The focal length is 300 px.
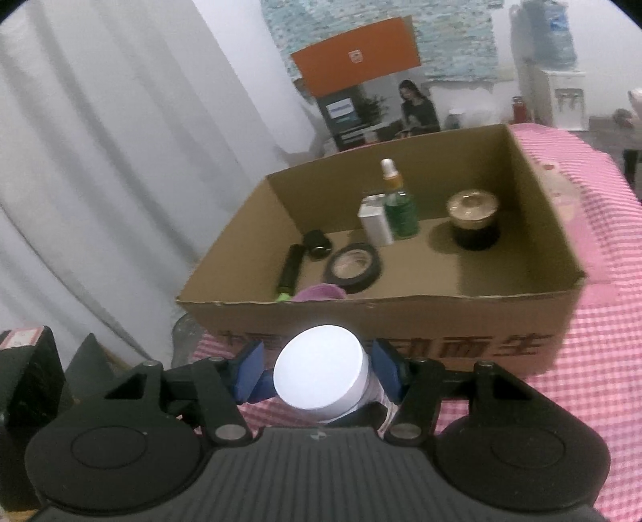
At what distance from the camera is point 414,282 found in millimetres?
297

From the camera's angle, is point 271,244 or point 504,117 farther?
point 504,117

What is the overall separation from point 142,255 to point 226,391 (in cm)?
121.8

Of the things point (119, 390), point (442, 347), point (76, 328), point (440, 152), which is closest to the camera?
point (119, 390)

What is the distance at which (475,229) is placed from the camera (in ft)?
0.886

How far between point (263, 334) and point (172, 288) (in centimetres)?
113.5

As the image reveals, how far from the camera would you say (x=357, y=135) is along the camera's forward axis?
109.3 centimetres

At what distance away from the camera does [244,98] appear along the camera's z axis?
1.190 metres

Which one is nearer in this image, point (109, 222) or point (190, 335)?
point (109, 222)

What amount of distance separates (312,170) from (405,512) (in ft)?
1.179

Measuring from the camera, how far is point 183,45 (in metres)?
0.986

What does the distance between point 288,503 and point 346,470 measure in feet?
0.042

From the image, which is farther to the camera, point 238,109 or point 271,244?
point 238,109

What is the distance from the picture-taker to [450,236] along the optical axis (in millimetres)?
317

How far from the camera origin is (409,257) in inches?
12.75

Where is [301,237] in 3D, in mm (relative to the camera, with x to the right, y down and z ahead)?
(-25, -52, 431)

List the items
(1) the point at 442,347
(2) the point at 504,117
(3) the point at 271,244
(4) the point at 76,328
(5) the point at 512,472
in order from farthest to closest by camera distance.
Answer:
(2) the point at 504,117 → (4) the point at 76,328 → (3) the point at 271,244 → (1) the point at 442,347 → (5) the point at 512,472

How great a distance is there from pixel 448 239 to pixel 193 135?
1.277m

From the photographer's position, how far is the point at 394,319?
0.167 meters

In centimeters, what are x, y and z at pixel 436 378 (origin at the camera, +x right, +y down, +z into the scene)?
(3.4, 3.0, 7.9)

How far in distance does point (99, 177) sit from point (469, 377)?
4.109 ft

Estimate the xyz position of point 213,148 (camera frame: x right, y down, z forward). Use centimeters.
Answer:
(-50.5, -59.9, 128.7)

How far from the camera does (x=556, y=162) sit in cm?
29.8
